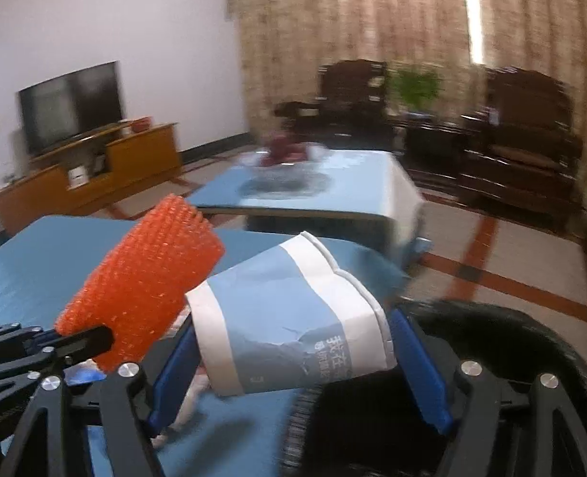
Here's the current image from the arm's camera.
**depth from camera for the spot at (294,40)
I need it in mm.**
2835 millimeters.

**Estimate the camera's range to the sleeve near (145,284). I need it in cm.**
17.6 centimeters.

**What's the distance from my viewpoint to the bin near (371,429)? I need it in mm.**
234 millimeters.

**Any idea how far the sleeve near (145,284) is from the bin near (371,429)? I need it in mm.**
236 millimeters.

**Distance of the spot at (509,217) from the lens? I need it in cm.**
148.7 centimeters.

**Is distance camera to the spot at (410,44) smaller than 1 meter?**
No.

